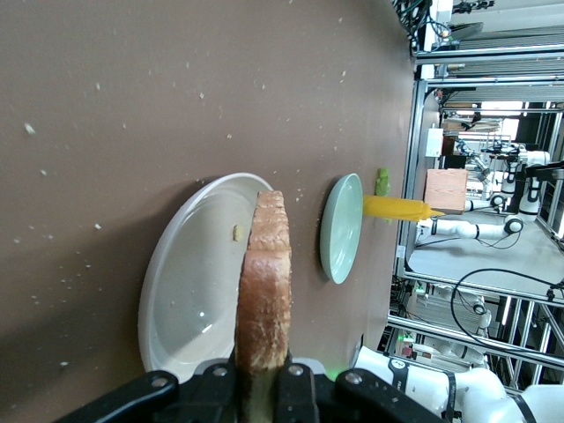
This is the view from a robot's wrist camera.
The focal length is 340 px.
* **estimated 3D distance, the spot at x=21, y=131 to the spot at x=374, y=370:** 99.6 centimeters
* **farther object (the spot at x=70, y=48 | the spot at x=181, y=133):** the spot at x=181, y=133
* **camera range to the spot at x=146, y=180:** 22.6 centimeters
* **estimated depth of the spot at x=21, y=131:** 15.8 centimeters
